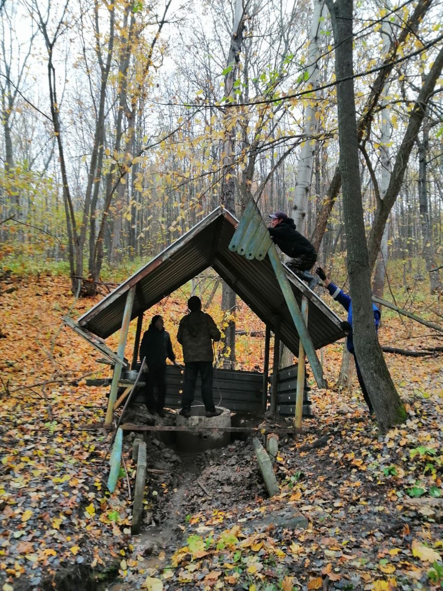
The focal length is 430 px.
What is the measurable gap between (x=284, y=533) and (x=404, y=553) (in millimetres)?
1199

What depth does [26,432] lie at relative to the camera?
22.7 feet

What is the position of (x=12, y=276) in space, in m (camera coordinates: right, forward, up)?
(-8.76, 17.91, 0.78)

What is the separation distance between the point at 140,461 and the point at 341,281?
16288mm

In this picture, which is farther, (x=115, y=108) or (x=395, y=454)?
(x=115, y=108)

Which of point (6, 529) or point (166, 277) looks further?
point (166, 277)

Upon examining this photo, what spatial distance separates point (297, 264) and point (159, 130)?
2466 centimetres

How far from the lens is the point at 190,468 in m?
7.96

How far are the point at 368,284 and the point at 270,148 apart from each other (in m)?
2.91

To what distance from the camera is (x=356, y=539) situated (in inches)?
164

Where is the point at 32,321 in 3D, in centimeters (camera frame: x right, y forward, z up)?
(-653, 1480, -90)

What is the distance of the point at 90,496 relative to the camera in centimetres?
551

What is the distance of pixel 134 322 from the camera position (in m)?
18.8

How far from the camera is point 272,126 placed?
1380cm

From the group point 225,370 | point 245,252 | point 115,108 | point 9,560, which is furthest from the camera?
point 115,108

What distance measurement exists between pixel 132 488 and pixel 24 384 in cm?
524

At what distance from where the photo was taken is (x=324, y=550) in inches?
159

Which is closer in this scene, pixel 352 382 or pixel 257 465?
pixel 257 465

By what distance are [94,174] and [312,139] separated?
13359mm

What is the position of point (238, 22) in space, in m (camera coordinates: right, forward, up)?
(0.45, 11.45, 7.31)

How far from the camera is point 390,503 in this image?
15.3 feet

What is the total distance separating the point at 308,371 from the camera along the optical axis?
14078 mm

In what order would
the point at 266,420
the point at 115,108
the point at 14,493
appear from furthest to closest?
the point at 115,108 → the point at 266,420 → the point at 14,493
